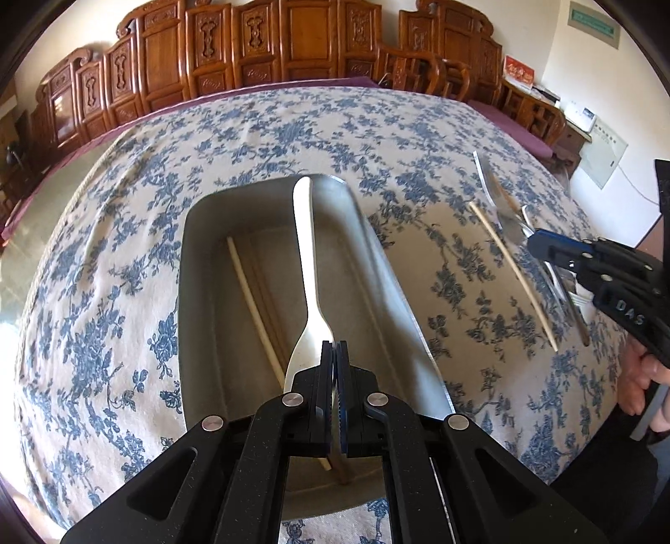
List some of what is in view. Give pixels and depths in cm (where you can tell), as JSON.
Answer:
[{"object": "white spoon", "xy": [307, 267]}, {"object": "tray", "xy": [349, 279], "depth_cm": 20.1}]

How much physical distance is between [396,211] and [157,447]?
0.295m

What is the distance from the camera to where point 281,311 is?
183mm

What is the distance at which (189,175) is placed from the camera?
0.276 metres

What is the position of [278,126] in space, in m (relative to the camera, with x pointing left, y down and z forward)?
(0.092, -0.258, 0.354)

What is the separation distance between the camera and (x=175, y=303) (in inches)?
7.11

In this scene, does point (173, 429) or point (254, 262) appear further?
point (254, 262)

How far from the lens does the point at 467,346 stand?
0.177 m

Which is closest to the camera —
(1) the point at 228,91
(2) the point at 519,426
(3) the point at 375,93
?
(2) the point at 519,426

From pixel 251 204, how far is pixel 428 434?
192 mm

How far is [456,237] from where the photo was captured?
23.7cm

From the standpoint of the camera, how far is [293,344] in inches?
6.73

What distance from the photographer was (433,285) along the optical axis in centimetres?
20.5

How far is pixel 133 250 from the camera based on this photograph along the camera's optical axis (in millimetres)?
207

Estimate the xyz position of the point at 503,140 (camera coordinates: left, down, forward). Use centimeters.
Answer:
(-40.0, -34.2, 44.1)

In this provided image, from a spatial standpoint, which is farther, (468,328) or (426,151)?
(426,151)

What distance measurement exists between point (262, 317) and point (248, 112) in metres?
0.432

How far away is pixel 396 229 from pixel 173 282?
0.209 metres
